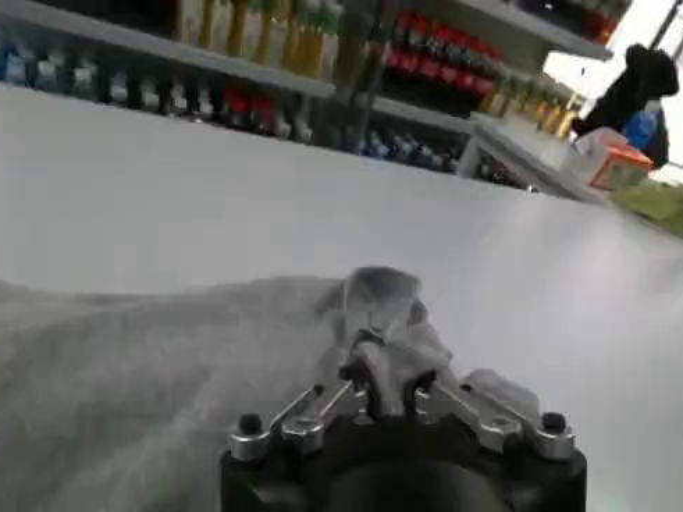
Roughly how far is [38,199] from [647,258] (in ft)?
2.546

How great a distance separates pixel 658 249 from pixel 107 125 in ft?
2.724

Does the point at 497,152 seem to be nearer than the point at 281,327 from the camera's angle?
No

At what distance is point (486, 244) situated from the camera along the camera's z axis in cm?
52.0

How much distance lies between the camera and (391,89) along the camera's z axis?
4.671 feet

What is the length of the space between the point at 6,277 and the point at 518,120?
128.9cm

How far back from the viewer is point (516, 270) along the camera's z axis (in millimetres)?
483

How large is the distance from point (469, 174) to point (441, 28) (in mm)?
472

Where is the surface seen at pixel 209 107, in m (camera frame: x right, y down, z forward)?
(-0.361, -0.406, 1.276)

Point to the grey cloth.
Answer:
[384, 323]

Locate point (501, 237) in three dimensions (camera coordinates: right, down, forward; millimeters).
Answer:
(196, -23, 553)

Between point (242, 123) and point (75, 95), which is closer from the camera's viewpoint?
point (75, 95)

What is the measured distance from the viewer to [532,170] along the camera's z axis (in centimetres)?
115.6

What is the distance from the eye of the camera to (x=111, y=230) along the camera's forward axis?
0.328 meters

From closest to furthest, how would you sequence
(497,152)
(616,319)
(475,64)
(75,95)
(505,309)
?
(505,309)
(616,319)
(75,95)
(497,152)
(475,64)

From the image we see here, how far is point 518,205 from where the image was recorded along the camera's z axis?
2.259ft

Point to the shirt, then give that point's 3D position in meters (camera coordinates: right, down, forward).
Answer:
(81, 383), at (-0.117, 0.057, 0.209)

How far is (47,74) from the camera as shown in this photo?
109.2cm

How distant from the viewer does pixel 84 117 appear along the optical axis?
0.467m
